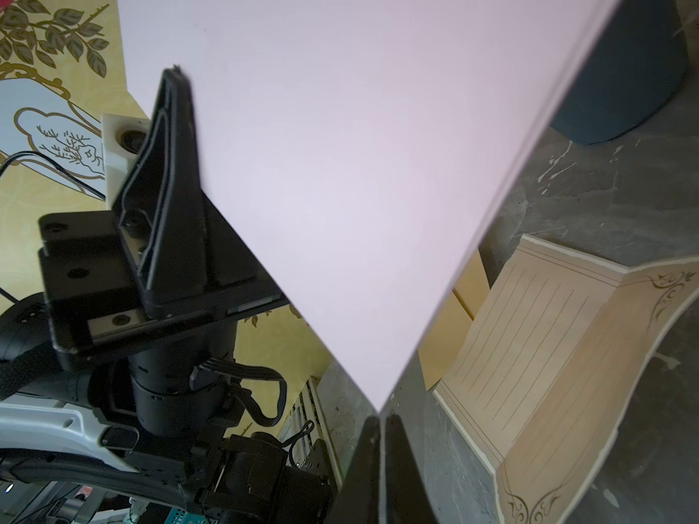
How far apart are point (x=124, y=426) and point (x=371, y=442) in real space, point to point in cm? Roughly is fine. Just the number. -> 21
Distance to point (x=371, y=442) exceeds distance to point (x=444, y=74) by how much in cm? Roughly is fine. Just the number. -> 4
Depth estimate for point (x=614, y=132), please. Use cm. Roughly is fine. Just the number. -> 27
Give the 3D distance separating point (x=132, y=327) and point (x=444, y=74). Use cm. Roughly is fine. Just the number. -> 13
